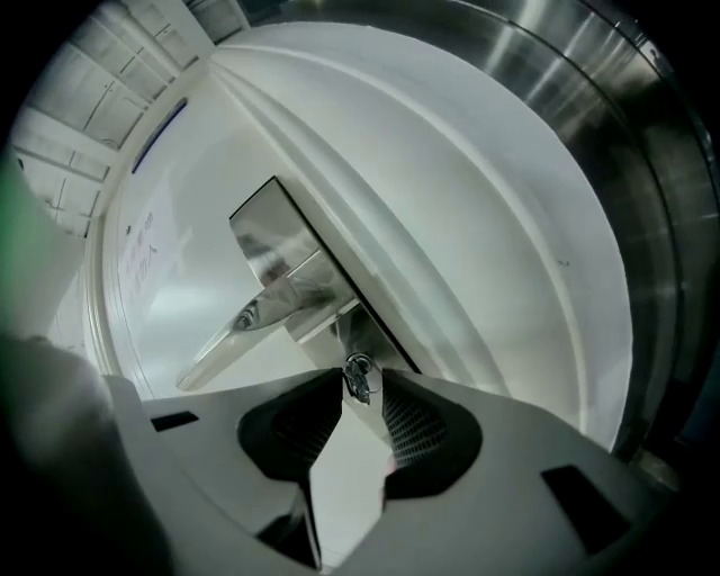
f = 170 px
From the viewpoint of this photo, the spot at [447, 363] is 10.7cm away.
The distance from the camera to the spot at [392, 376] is 10.3cm.
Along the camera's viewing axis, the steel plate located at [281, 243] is 13.7cm out.
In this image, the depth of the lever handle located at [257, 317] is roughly 7.8cm.
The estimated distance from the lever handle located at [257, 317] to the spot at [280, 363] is 9.2cm.
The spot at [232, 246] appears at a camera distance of 15.1cm.
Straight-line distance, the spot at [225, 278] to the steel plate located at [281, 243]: 8.2cm.
